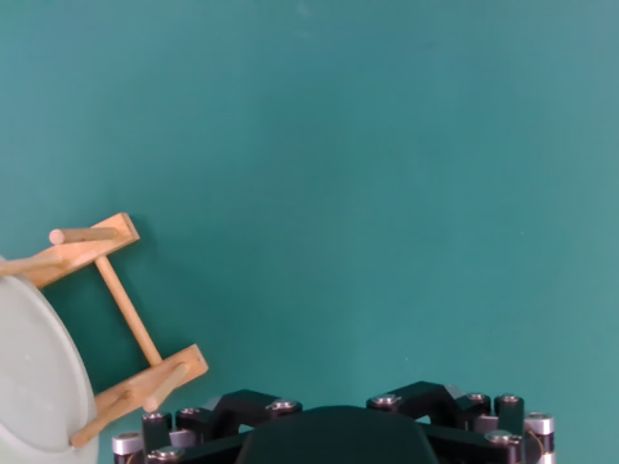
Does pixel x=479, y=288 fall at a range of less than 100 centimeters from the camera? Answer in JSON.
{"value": true}

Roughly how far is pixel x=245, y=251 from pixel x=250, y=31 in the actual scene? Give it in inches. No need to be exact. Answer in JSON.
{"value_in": 7}

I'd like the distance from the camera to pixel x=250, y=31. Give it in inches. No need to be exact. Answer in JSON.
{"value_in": 18}

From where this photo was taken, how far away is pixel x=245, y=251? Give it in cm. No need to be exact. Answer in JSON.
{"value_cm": 45}

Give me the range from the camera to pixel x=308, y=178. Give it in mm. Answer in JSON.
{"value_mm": 449}

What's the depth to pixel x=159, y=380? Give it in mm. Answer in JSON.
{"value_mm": 447}

